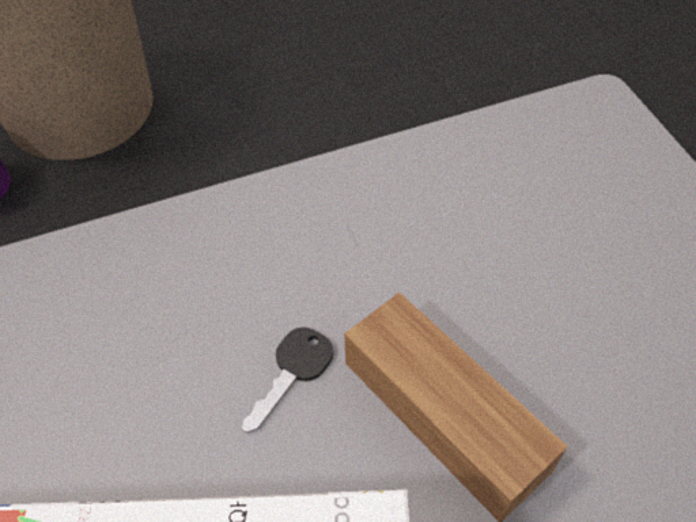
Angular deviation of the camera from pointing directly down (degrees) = 36°
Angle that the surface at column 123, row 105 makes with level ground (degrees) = 87°
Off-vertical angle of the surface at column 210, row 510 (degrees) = 90°
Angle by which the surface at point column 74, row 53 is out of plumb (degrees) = 2°
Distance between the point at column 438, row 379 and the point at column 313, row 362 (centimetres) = 4.9cm
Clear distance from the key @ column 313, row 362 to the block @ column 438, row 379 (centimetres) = 0.5cm
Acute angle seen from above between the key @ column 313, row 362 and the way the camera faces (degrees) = 35°
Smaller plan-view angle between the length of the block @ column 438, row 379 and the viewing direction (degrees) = 39°
